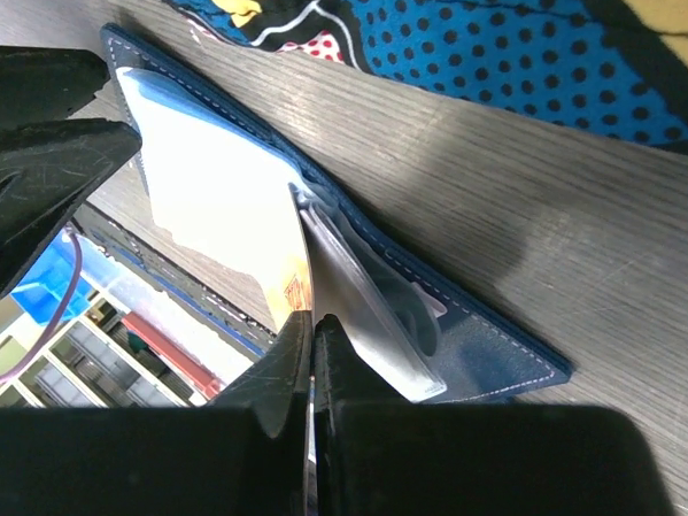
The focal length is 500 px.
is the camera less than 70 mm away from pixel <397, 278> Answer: no
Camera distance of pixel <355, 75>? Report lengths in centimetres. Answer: approximately 10 cm
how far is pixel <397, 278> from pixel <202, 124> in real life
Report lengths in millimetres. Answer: approximately 69 mm
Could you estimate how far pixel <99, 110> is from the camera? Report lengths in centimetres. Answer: approximately 20 cm
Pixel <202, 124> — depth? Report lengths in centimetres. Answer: approximately 14 cm
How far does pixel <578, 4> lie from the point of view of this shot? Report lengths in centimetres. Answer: approximately 6 cm
